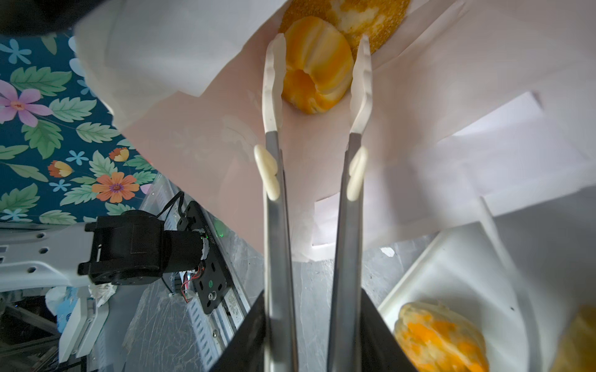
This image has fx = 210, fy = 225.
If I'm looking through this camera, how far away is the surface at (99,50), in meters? 0.071 m
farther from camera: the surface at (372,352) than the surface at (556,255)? no
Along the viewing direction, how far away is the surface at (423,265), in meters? 0.191 m
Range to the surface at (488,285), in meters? 0.165 m
